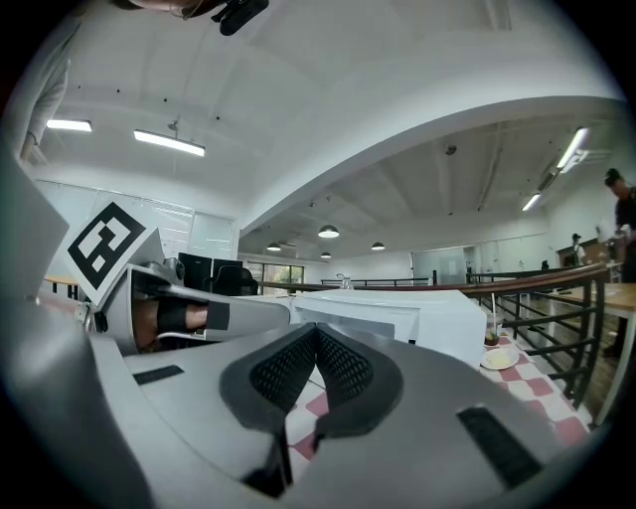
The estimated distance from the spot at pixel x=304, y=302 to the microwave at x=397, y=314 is 24 centimeters.
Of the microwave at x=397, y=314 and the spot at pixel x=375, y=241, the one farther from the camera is the spot at pixel x=375, y=241.
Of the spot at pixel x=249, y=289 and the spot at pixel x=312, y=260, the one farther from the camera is the spot at pixel x=312, y=260.
